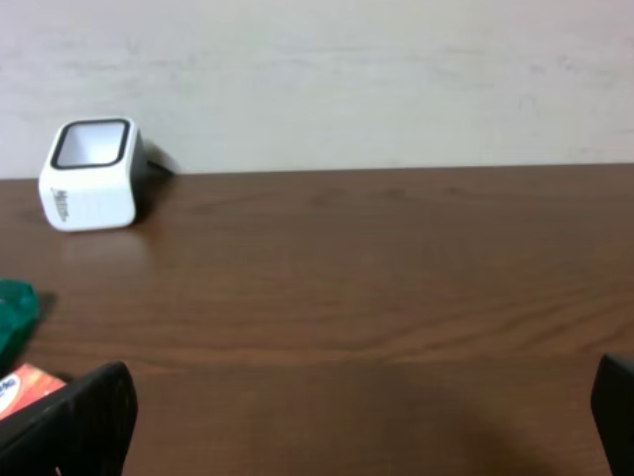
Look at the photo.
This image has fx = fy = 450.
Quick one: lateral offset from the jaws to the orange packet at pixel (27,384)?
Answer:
left 19.5 cm
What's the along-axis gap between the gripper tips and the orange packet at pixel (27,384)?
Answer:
13.1 cm
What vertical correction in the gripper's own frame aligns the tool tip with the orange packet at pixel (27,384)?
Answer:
down 11.8 cm
